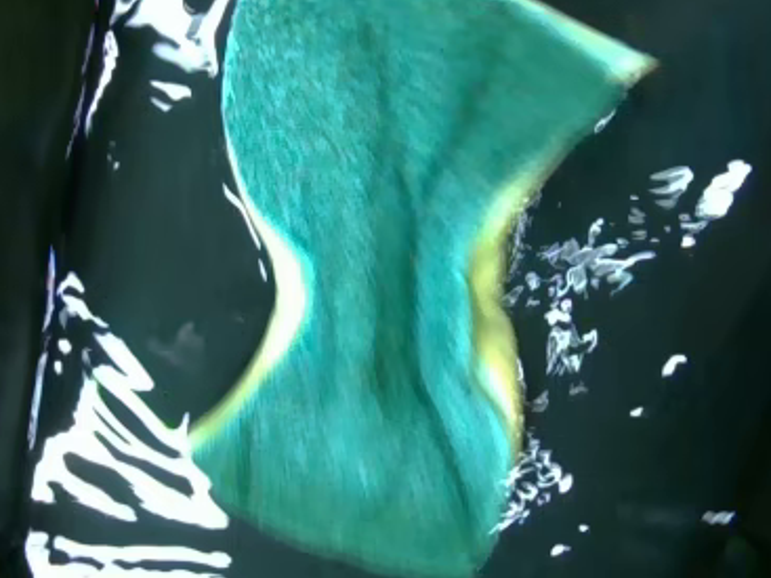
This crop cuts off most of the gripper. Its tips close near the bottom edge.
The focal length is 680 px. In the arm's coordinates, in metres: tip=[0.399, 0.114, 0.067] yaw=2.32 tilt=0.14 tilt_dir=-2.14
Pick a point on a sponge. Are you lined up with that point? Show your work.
Sponge: pixel (414, 87)
Spot straight below the gripper: (380, 436)
Error right in the picture ≈ 0.005 m
Error up in the picture ≈ 0.064 m
Picture right, in the arm's axes = (cos(yaw), sin(yaw)) = (cos(2.32), sin(2.32)) = (-0.681, 0.732)
Picture up, in the arm's axes = (-sin(yaw), cos(yaw)) = (-0.732, -0.681)
Move = error right × picture right + error up × picture up = 0.005 × (-0.681, 0.732) + 0.064 × (-0.732, -0.681) = (-0.050, -0.040) m
Target = tip + move = (0.399, 0.114) + (-0.050, -0.040) = (0.349, 0.074) m
Distance to move = √((-0.050)² + (-0.040)²) = 0.064 m
Lined up (within 0.02 m)? 0.064 ≥ 0.02, so no
